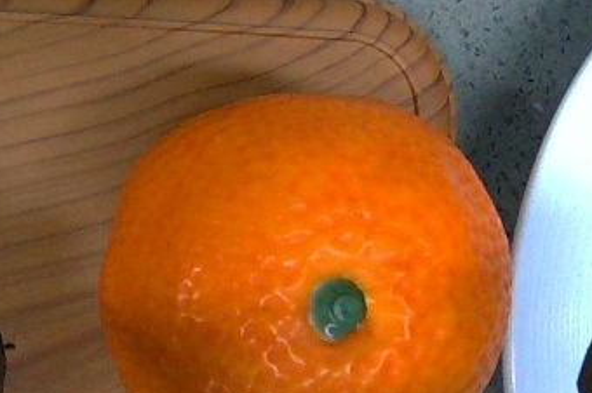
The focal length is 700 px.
In the wrist camera view, aligning the jaws with the orange seen at column 305, row 277 takes a move of 0.1 in to the right and 0.4 in up.
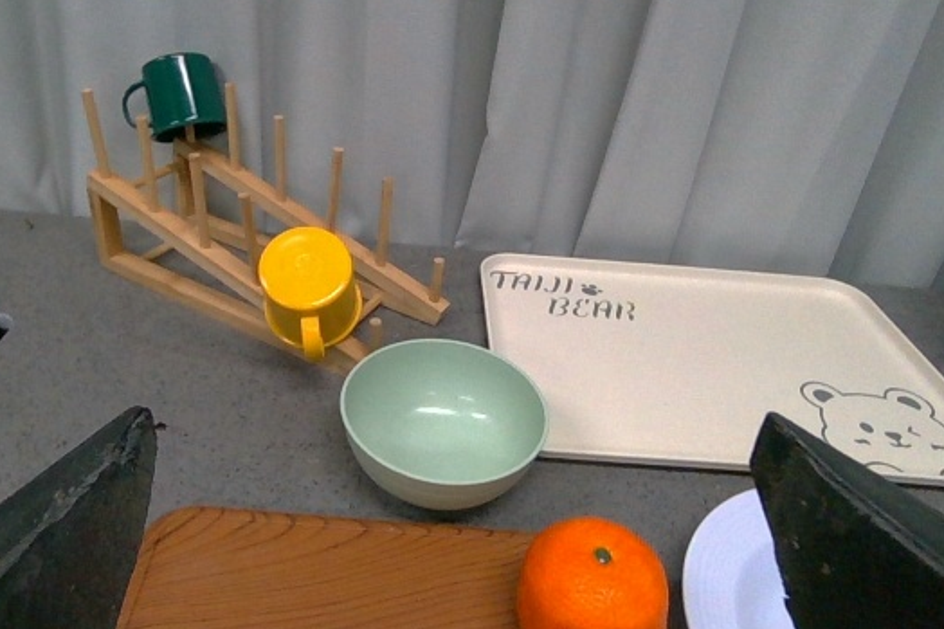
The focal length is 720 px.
In the wrist camera view, aligning the jaws with the orange seen at column 591, row 581 takes a move of 3.6 in to the right and 8.7 in down.
